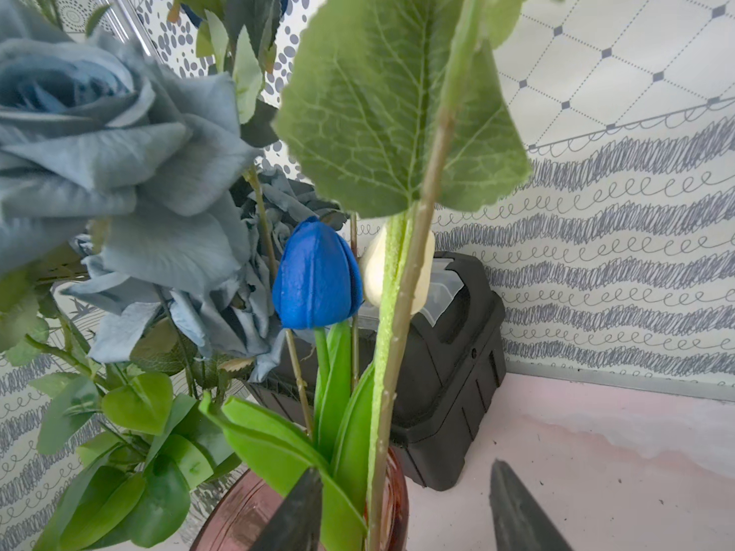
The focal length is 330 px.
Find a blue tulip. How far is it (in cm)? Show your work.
Position in the image: (317, 279)
Endpoints: (275, 278), (357, 265)
Size in pixels = √((357 - 275)² + (278 - 265)²) = 83 px
Real size ≈ 3.4 cm
Distance = focal length × real size / size in pixels = 330 × 3.4 / 83 = 13.5 cm
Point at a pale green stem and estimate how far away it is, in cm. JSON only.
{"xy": [386, 392], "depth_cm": 10.1}
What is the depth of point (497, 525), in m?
0.090
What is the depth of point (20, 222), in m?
0.087
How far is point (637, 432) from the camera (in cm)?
33.8
